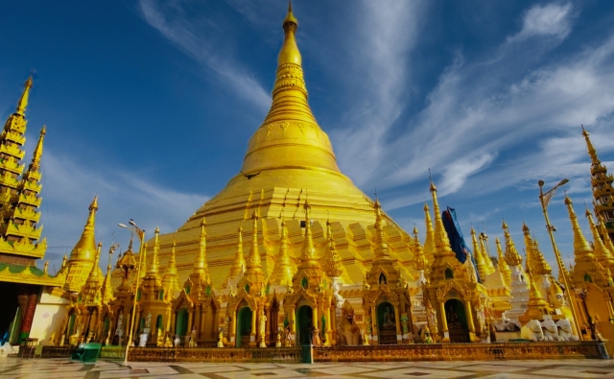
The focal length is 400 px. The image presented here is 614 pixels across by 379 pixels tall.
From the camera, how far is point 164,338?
712 inches

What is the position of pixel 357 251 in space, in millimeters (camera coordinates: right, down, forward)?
(3274, 4053, 25750)

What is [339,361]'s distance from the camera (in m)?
11.9

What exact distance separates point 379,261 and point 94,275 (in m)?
16.8

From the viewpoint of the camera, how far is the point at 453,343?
1127cm

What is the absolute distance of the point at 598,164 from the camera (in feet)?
123

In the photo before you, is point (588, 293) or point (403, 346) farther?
point (588, 293)

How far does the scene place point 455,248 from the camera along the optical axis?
27.6 m

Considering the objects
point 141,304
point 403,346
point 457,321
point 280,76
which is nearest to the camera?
point 403,346

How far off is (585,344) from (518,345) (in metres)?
1.63

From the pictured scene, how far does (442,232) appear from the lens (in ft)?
52.4

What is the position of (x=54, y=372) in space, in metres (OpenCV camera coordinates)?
(-6.20, 4.49, 9.71)

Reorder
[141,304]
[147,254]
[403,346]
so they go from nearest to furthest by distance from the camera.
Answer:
[403,346] → [141,304] → [147,254]

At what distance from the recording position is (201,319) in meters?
18.5

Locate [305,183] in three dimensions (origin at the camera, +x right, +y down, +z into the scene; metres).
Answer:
(-0.12, -0.47, 32.28)

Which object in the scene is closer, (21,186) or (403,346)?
(403,346)

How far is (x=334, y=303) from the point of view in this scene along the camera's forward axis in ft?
52.6

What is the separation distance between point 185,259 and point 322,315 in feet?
48.6

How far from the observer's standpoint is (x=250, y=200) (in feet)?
101

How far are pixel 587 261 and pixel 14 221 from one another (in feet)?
106

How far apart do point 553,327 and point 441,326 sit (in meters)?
3.36

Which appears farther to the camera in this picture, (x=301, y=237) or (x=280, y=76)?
(x=280, y=76)

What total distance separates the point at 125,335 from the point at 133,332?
672mm
